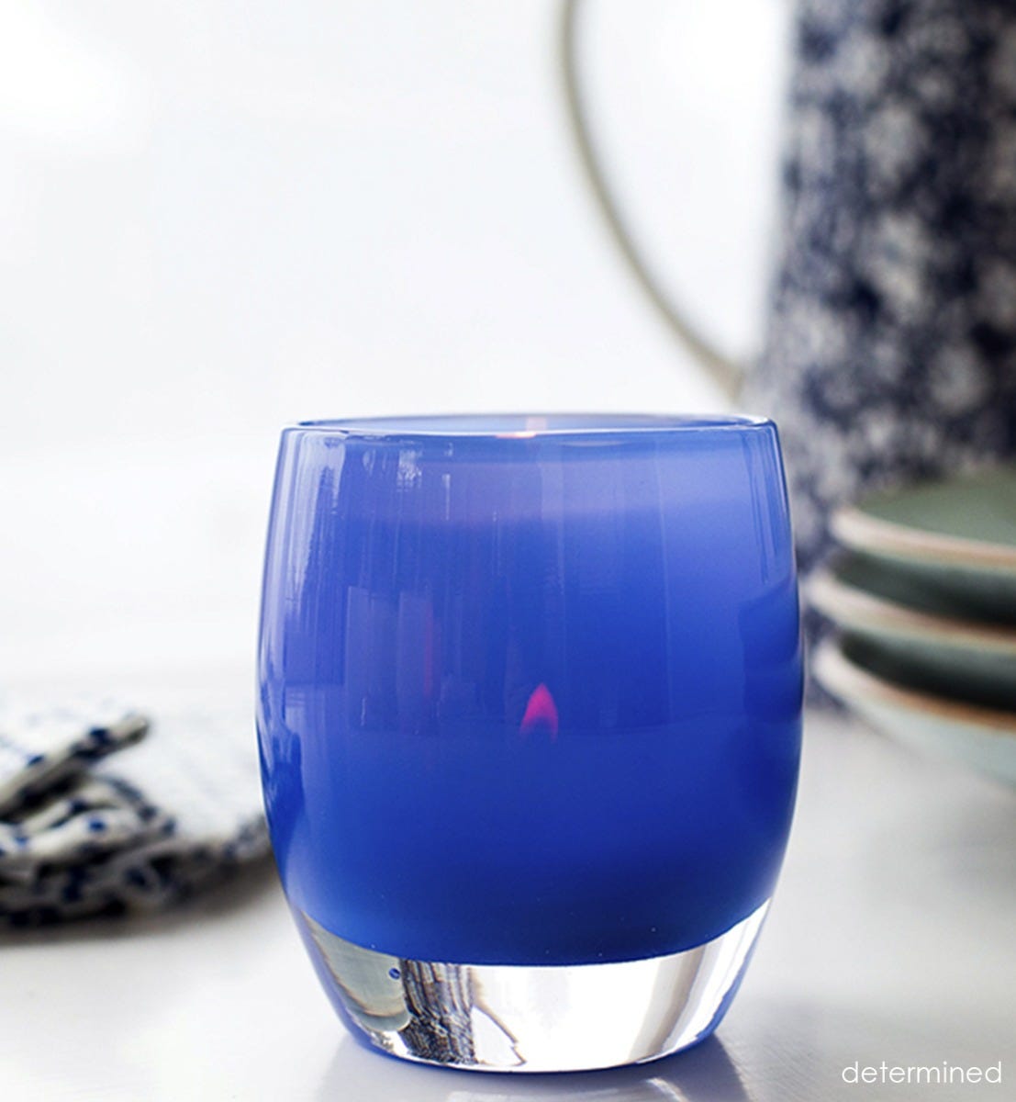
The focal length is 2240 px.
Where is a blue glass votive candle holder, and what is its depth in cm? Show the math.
Location: (531, 724)
Opposite edges: (527, 1068), (531, 415)
Size in pixels = sqrt((531 - 527)^2 + (1068 - 415)^2) = 653 px
Actual size ≈ 8.5 cm
Depth = focal length * actual size / size in pixels = 2240 * 8.5 / 653 = 29.2 cm
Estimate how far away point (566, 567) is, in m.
0.286
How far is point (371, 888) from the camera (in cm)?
29.6
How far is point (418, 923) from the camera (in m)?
0.295
